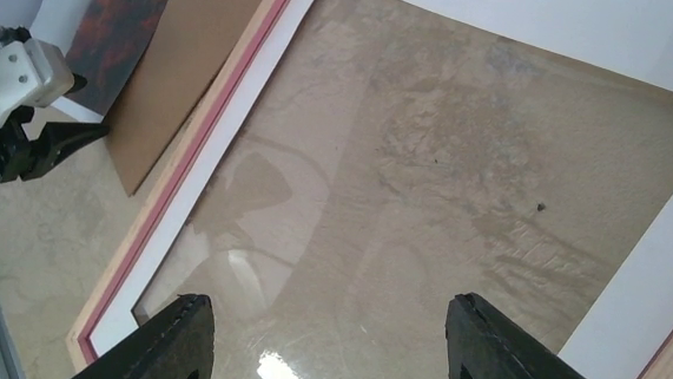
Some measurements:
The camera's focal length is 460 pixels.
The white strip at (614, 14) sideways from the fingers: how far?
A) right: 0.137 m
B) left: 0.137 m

A) right: 0.137 m

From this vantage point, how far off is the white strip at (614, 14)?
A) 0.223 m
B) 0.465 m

A) 0.223 m

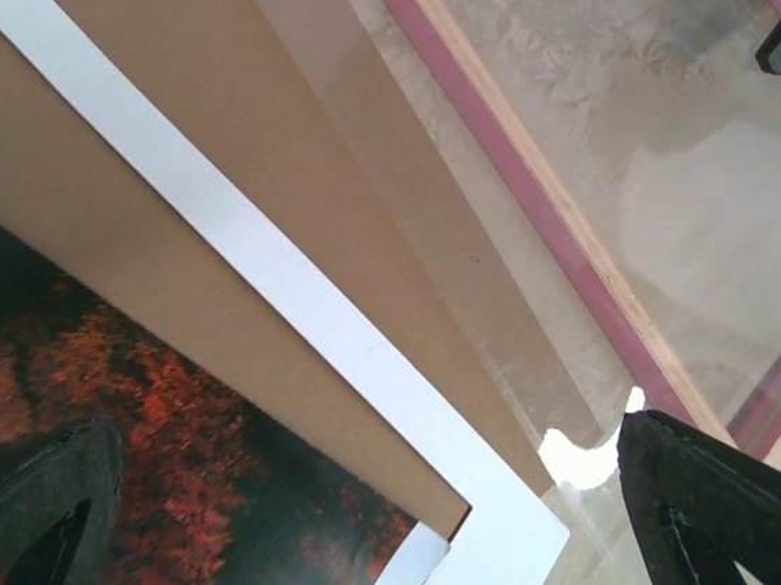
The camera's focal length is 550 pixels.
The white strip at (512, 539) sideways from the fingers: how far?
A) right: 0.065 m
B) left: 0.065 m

A) right: 0.065 m

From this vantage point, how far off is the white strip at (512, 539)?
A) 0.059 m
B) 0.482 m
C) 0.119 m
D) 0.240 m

D) 0.240 m

